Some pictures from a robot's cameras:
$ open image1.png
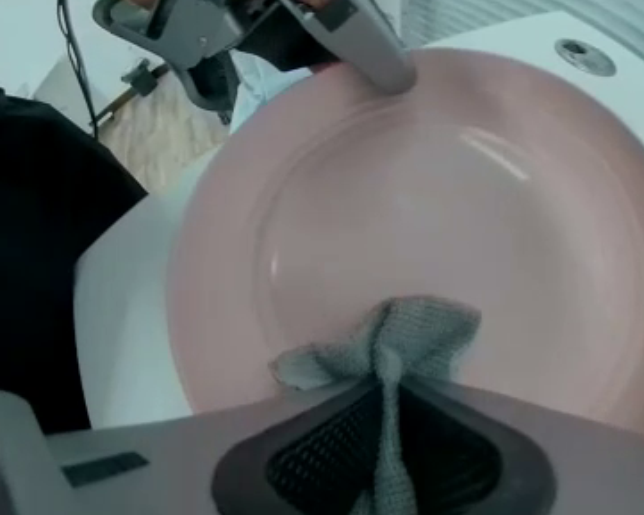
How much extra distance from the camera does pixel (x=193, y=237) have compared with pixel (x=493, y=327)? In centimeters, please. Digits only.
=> 3.8
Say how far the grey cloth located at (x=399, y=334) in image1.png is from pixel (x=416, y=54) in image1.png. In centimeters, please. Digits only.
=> 16.1
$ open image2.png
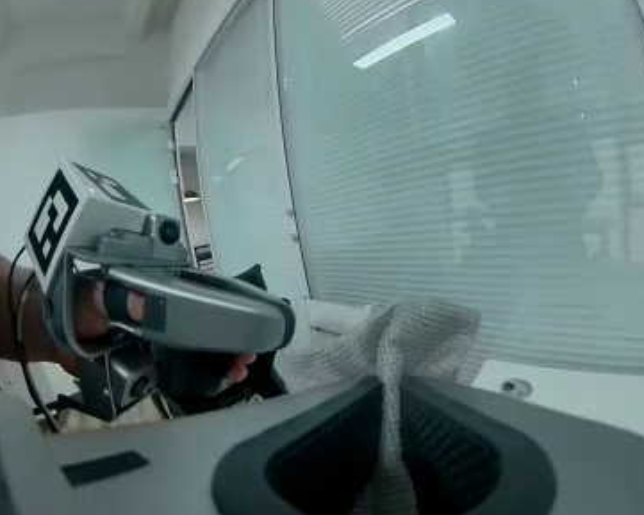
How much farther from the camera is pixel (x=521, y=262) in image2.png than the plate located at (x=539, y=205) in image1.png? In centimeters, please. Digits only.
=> 33.6
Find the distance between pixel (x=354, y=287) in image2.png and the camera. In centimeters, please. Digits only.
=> 84.1
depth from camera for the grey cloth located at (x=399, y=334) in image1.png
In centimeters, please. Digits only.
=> 11.2
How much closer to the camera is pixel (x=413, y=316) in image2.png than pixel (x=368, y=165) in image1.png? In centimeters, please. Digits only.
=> 3.9
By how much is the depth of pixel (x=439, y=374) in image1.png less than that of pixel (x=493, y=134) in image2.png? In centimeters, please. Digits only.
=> 32.0
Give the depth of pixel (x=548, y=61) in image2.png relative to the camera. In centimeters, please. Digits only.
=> 30.0
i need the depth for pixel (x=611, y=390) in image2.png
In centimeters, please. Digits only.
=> 27.6
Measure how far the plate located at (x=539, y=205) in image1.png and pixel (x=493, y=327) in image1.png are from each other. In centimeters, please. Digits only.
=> 7.1
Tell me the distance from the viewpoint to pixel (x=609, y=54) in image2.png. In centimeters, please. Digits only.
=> 21.2
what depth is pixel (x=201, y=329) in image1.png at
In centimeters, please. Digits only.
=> 13.3
